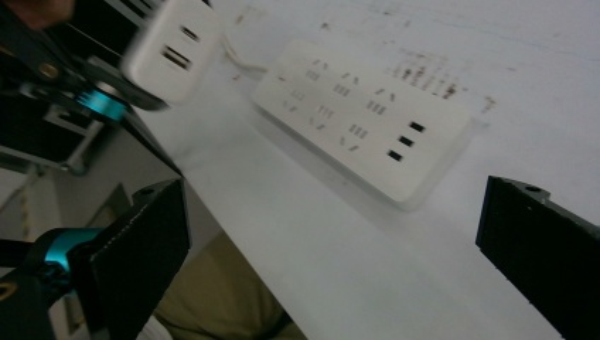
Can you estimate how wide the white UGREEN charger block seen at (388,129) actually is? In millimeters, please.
85

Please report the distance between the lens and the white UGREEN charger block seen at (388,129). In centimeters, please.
25

